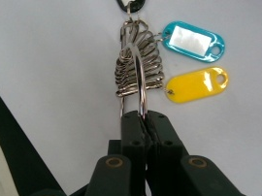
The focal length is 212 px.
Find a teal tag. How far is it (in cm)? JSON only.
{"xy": [193, 41], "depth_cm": 16.0}
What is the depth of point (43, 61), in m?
0.190
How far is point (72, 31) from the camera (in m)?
0.179
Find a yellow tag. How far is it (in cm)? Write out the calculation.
Location: (196, 84)
Endpoints: (167, 93), (228, 76)
Size in pixels = √((228 - 167)² + (93 - 76)²) = 63 px
Real size ≈ 4.7 cm
Depth = focal length × real size / size in pixels = 212 × 4.7 / 63 = 15.8 cm
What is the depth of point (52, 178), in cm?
29.3
